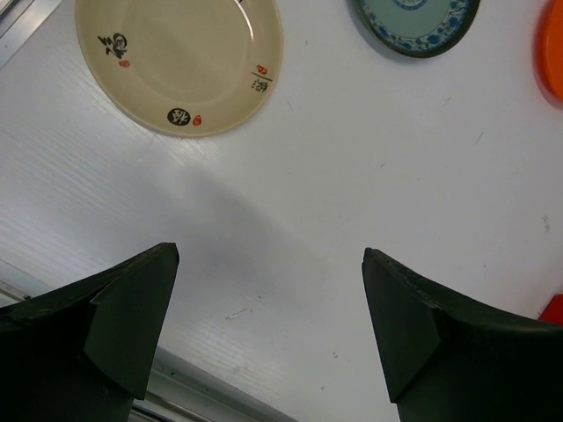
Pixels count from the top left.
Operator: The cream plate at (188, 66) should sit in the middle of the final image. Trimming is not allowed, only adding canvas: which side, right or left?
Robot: Left.
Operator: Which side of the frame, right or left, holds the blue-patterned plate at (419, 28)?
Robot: Right.
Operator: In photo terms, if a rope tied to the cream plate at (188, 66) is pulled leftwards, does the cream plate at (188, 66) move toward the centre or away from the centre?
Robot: Away from the centre.
